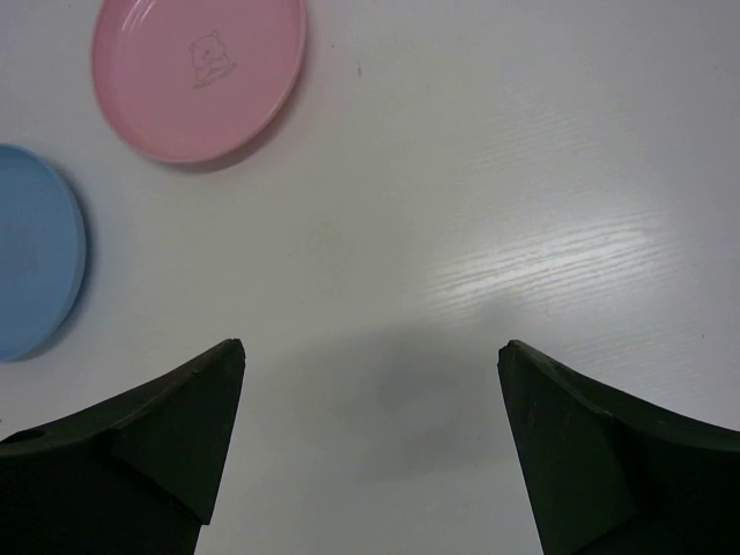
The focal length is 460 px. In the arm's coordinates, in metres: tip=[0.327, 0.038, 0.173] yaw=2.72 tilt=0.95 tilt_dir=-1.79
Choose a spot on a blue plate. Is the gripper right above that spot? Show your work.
Blue plate: at (42, 230)
Where the gripper would land: (442, 330)
Offset right in the picture ≈ -0.371 m
Offset up in the picture ≈ 0.092 m
Picture right, in the arm's axes = (cos(yaw), sin(yaw)) = (cos(2.72), sin(2.72)) = (-0.912, 0.409)
Picture up, in the arm's axes = (-sin(yaw), cos(yaw)) = (-0.409, -0.912)
Move = offset right × picture right + offset up × picture up = -0.371 × (-0.912, 0.409) + 0.092 × (-0.409, -0.912) = (0.301, -0.236) m
Target = tip + move = (0.327, 0.038) + (0.301, -0.236) = (0.628, -0.198) m
Distance to move = √(0.301² + (-0.236)²) = 0.382 m
Lined up (within 0.02 m)? 0.382 ≥ 0.02, so no
